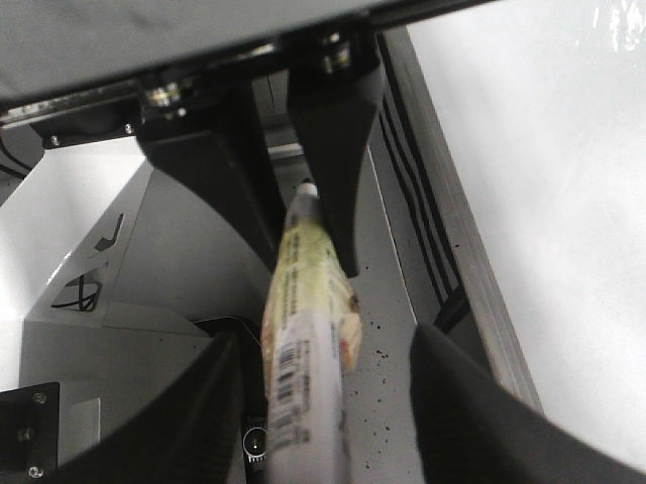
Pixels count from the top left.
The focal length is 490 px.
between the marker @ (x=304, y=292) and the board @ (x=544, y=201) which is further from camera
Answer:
The board
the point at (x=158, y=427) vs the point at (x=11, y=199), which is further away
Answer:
The point at (x=11, y=199)
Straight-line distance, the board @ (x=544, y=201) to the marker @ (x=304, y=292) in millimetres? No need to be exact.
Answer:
About 201mm
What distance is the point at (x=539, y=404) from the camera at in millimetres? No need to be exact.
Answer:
About 263mm
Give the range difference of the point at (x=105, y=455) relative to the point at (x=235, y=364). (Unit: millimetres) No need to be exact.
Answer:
About -32mm
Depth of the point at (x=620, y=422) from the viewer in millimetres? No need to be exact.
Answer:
About 232mm
